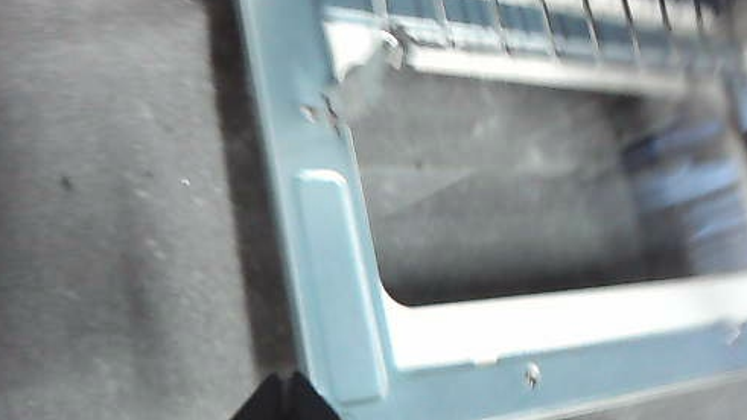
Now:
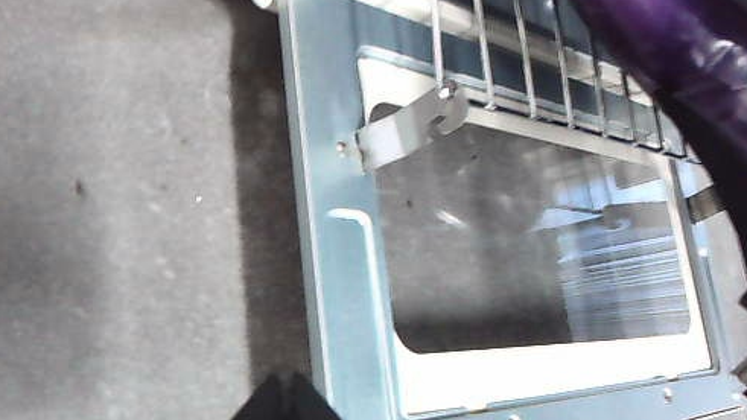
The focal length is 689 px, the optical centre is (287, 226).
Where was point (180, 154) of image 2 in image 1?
[164, 141]
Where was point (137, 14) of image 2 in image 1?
[112, 16]
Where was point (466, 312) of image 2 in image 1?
[493, 270]
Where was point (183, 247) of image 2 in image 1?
[173, 228]
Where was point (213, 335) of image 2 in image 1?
[210, 309]
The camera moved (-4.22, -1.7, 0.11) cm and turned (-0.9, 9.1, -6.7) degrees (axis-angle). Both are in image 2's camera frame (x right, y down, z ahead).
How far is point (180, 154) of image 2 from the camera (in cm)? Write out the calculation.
In image 1: (164, 141)
Lens distortion: small
Without the rotation = (164, 141) rotated by (0.9, -9.1, 6.7) degrees = (59, 105)
Parallax in x = 59 - 180 = -121 px
Pixels from centre = 59 - 287 = -228 px
Depth = (focal length · move right - pixels from centre · move ahead) / parallax = (689 · (-4.22) - (-228) · 0.11) / (-121) = (-2907.58 - (-25.08)) / (-121) = -2882.5 / (-121) = 23.8 cm
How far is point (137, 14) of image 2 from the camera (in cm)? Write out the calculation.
In image 1: (112, 16)
Lens distortion: small
Without the rotation = (112, 16) rotated by (0.9, -9.1, 6.7) degrees = (17, -34)
Parallax in x = 17 - 137 = -120 px
Pixels from centre = 17 - 287 = -270 px
Depth = (focal length · move right - pixels from centre · move ahead) / parallax = (689 · (-4.22) - (-270) · 0.11) / (-120) = (-2907.58 - (-29.7)) / (-120) = -2877.88 / (-120) = 24.0 cm
